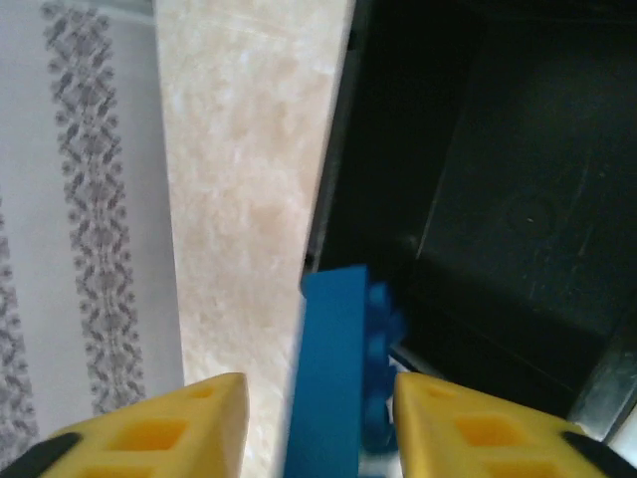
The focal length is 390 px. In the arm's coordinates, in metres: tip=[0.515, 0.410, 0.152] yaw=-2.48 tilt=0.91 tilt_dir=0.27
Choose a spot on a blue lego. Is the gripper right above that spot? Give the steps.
Blue lego: pixel (345, 375)
Going straight down, the gripper lands at: (321, 391)
Error right in the picture ≈ 0.003 m
Error up in the picture ≈ 0.004 m
Picture right, in the arm's axes = (cos(yaw), sin(yaw)) = (cos(-2.48), sin(-2.48)) = (-0.789, -0.614)
Picture up, in the arm's axes = (-sin(yaw), cos(yaw)) = (0.614, -0.789)
Move = error right × picture right + error up × picture up = 0.003 × (-0.789, -0.614) + 0.004 × (0.614, -0.789) = (0.000, -0.005) m
Target = tip + move = (0.515, 0.410) + (0.000, -0.005) = (0.515, 0.405) m
Length of the move = √(0.000² + (-0.005)²) = 0.005 m
Lined up (within 0.02 m)? 0.005 < 0.02, so yes
